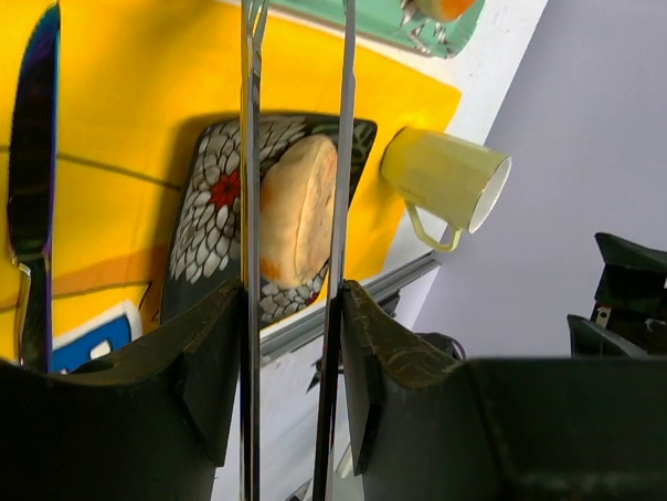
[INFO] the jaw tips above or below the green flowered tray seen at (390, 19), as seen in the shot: below
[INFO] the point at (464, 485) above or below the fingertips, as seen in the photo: below
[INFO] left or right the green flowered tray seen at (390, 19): right
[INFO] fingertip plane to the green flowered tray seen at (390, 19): 28 centimetres
